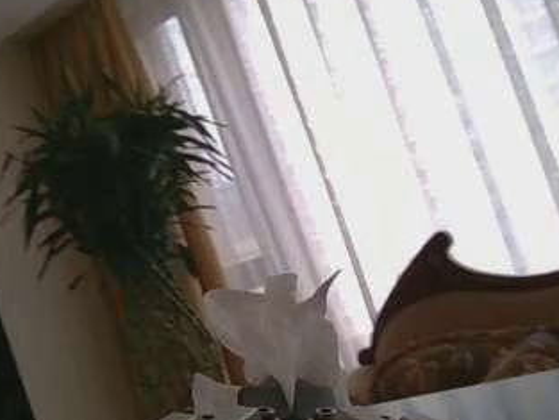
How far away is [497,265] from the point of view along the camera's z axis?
2344 millimetres

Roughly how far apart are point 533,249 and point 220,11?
1467 millimetres

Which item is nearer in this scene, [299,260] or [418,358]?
[418,358]

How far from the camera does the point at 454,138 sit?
2370 millimetres

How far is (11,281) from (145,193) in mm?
880

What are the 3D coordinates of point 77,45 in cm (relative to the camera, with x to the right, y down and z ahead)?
(-85.3, -69.2, 294.4)

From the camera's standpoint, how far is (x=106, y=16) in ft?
9.412

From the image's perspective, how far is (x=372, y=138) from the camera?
2514 millimetres

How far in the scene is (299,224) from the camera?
2701 millimetres

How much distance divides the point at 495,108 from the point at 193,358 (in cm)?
125.8

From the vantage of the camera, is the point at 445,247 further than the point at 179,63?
No

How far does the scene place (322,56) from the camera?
2574 millimetres

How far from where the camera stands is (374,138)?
8.232 feet

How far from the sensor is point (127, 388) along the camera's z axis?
9.722 ft

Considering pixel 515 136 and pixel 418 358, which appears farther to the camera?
pixel 515 136

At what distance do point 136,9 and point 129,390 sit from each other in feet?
5.319

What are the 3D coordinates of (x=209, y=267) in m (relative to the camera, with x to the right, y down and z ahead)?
(-0.285, 0.235, 2.841)

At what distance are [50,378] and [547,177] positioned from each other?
1.953m

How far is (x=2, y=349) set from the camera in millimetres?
2305

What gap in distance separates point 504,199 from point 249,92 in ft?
3.432

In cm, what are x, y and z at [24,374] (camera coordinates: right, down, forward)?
(-97.2, 62.6, 259.7)
